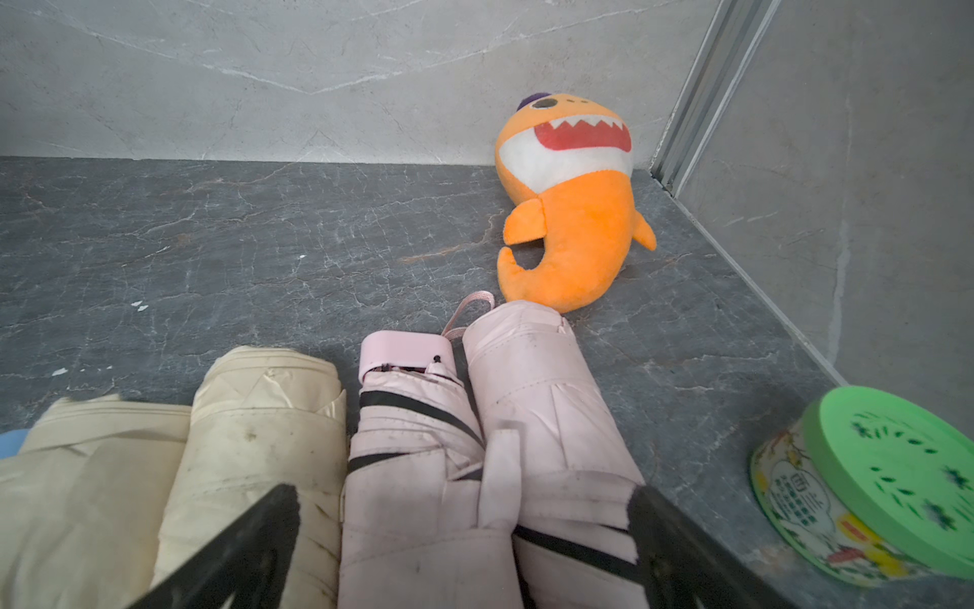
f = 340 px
you need to point at the orange shark - up or down in your camera picture? -> Up, in its own frame.
Would you need to slide right to line up with the orange shark? Return a boolean. -> True
what sideways move puts the gripper in line with the green-lidded jar? -> 0.16m to the right or so.
How far must I push the gripper forward so the fingertips line up with the green-lidded jar? -> 0.03m.
